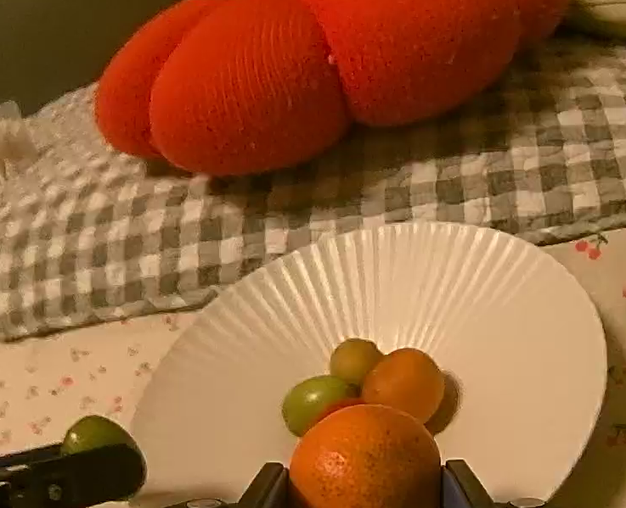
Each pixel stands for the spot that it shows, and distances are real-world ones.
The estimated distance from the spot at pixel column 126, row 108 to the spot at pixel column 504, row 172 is 25.6 centimeters.
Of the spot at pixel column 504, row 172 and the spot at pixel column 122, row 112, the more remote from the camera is the spot at pixel column 122, row 112.
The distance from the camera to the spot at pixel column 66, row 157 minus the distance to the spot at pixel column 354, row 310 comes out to 27.3 centimeters.
